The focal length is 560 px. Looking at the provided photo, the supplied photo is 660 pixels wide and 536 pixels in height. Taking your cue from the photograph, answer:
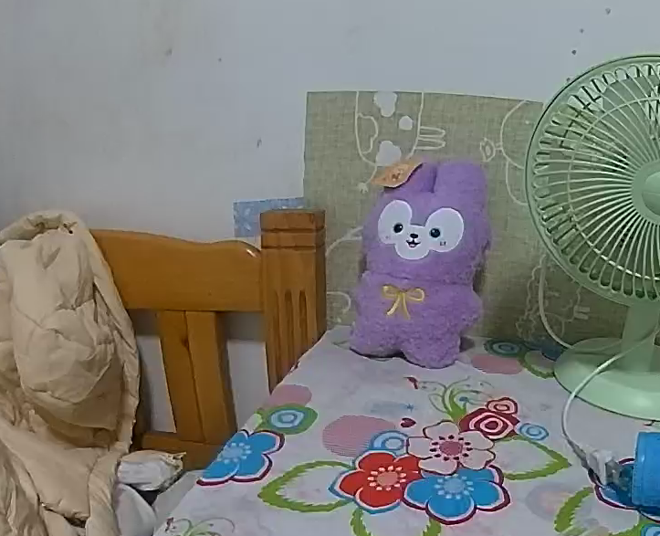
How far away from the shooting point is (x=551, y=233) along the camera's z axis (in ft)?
1.477

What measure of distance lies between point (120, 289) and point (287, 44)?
386mm

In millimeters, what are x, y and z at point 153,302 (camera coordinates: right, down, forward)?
(-242, 35, 745)

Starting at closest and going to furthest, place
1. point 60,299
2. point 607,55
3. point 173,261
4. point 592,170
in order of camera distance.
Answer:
point 592,170, point 607,55, point 60,299, point 173,261

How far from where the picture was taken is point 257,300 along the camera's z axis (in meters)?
0.694

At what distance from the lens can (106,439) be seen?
711 millimetres

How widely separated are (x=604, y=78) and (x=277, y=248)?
40.4 centimetres

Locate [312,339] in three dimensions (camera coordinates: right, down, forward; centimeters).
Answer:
(-2.1, 8.5, 67.9)

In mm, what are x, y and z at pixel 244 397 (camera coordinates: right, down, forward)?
(-124, 176, 775)

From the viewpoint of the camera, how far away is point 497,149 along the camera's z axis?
2.033 ft

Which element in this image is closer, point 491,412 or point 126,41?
point 491,412

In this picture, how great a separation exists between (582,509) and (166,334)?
593mm

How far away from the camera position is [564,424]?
44.0 cm

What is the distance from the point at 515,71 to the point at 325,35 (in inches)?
8.90

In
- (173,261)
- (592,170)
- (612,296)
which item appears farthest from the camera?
(173,261)

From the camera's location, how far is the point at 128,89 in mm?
733

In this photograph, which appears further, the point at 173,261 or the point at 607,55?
the point at 173,261

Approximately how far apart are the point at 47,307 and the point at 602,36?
687 mm

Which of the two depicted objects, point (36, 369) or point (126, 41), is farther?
point (126, 41)

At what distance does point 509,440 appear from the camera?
0.423m

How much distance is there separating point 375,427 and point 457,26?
0.458 m

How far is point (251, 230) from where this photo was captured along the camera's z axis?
0.727m

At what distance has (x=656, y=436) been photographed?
320 mm
